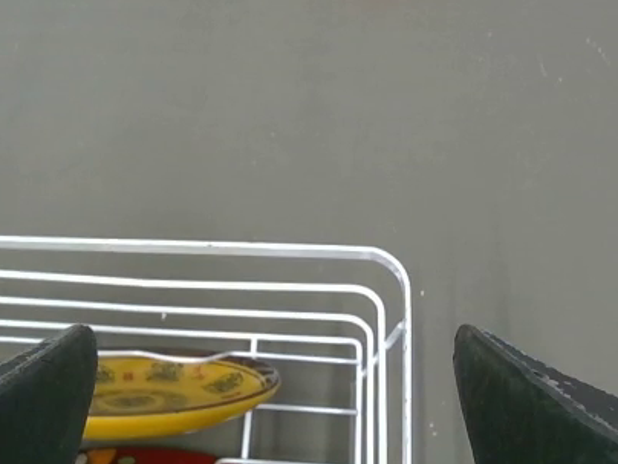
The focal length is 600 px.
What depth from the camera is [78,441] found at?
0.434 feet

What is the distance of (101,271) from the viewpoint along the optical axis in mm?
401

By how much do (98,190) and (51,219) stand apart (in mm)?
39

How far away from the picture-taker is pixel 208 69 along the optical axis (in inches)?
18.96

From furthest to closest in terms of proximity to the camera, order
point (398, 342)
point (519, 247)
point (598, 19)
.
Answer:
point (598, 19) > point (519, 247) > point (398, 342)

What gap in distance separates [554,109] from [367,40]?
0.15 m

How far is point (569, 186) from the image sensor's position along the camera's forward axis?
42.3 cm

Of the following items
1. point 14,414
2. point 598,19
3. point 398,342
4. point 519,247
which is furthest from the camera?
point 598,19

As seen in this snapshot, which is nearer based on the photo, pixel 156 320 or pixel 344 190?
pixel 156 320

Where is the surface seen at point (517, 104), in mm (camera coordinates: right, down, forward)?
(156, -95, 457)

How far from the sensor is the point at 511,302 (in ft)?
1.26

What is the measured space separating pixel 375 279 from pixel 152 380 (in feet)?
0.53

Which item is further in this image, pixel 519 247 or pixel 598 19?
pixel 598 19

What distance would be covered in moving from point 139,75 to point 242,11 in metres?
0.10

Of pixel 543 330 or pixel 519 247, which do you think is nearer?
pixel 543 330

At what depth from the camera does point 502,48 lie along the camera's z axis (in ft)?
1.59

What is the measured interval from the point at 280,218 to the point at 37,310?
17.4 centimetres

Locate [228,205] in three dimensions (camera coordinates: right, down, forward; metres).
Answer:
(-0.057, -0.018, 0.423)

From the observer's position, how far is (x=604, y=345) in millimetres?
370

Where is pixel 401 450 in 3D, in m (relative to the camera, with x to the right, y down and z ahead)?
(0.053, 0.127, 0.344)

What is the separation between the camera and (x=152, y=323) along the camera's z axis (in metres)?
0.38

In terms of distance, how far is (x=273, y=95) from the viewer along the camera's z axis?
1.533 feet
